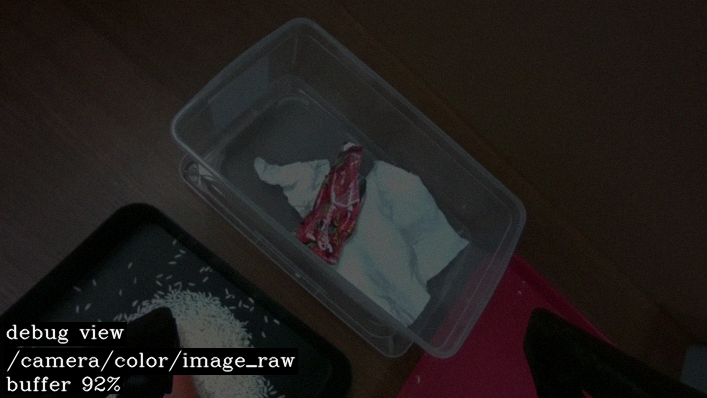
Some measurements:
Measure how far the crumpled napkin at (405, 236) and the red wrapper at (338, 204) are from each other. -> Around 8.9 cm, point to point.
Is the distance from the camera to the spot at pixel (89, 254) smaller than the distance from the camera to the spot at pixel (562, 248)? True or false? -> True.
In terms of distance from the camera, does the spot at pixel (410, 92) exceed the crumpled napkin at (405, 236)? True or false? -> True.
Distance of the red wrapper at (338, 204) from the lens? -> It's 38.1 cm away.
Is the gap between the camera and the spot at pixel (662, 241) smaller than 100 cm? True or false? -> True.
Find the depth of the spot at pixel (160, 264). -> It's roughly 35.4 cm from the lens.
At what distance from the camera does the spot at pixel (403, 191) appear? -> It's 42.8 cm away.
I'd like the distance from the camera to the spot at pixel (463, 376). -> 41.3 cm.
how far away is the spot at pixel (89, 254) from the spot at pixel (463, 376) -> Somewhere around 41.4 cm.
